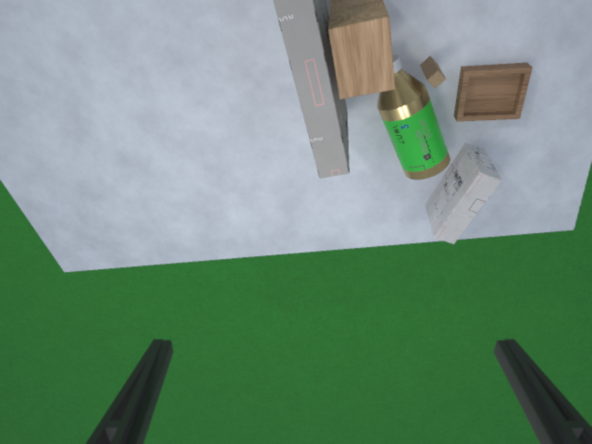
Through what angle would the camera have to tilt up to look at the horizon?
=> Roughly 52°
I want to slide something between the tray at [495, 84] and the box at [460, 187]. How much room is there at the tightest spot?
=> Roughly 4 cm
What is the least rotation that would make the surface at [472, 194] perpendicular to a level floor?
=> Roughly 89°
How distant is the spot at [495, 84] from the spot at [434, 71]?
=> Roughly 11 cm
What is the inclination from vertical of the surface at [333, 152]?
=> Roughly 90°
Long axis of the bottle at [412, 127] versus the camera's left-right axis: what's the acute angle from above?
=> Roughly 63°
